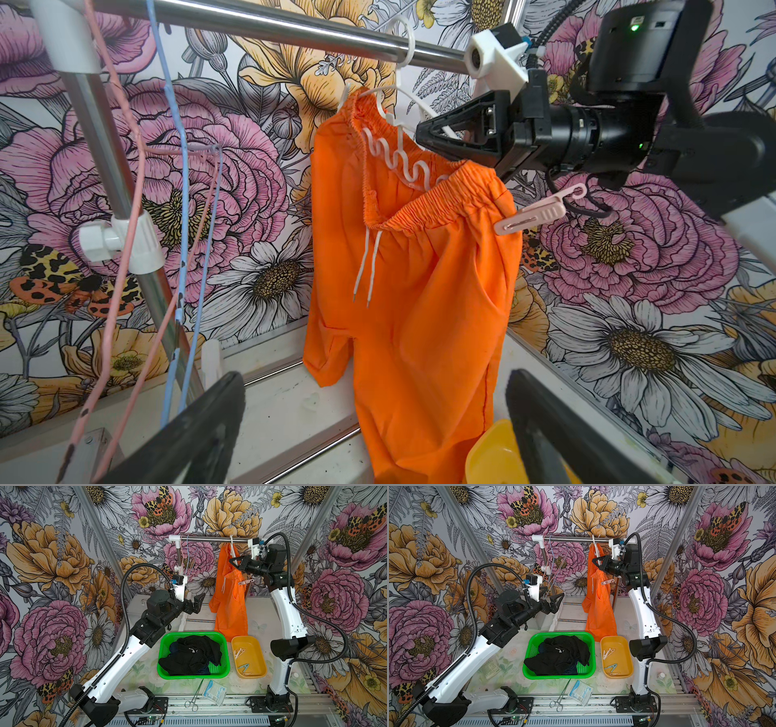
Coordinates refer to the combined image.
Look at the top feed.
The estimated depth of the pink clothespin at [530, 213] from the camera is 232 millimeters.
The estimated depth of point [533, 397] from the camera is 82 millimeters.
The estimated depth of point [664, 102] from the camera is 242 millimeters.
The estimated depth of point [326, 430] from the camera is 487 millimeters.
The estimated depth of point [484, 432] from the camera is 455 millimeters.
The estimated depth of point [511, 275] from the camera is 267 millimeters.
